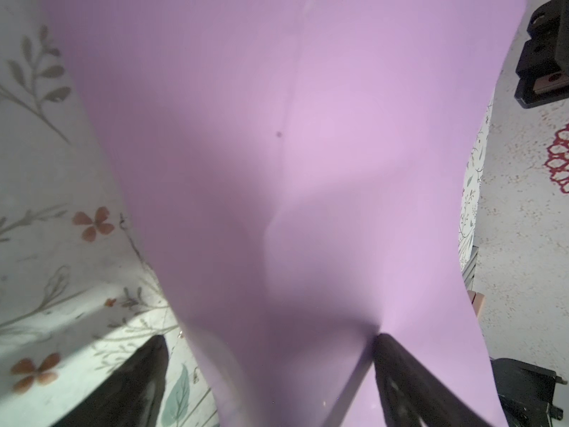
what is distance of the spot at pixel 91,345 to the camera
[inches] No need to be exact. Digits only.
4
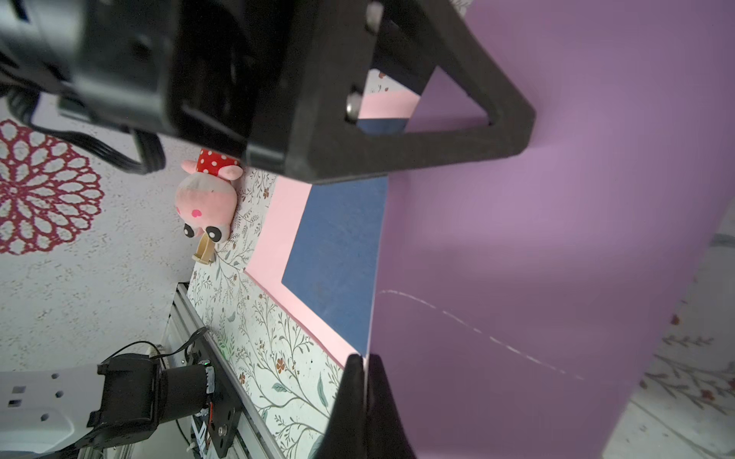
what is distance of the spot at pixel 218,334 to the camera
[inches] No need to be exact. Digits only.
17
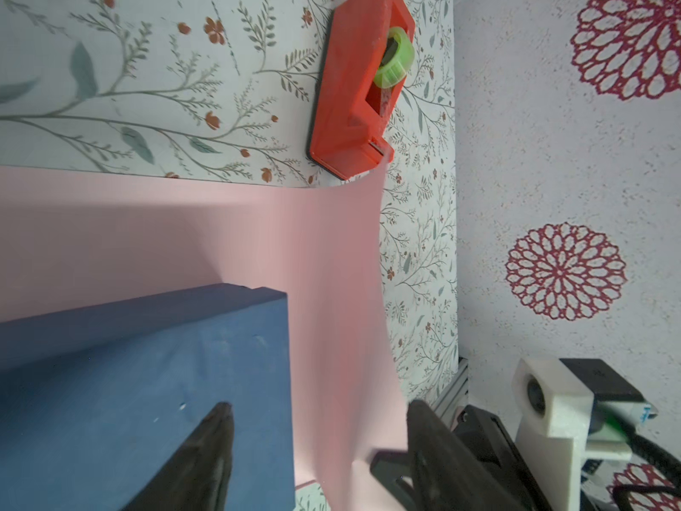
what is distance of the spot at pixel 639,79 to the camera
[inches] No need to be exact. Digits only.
18
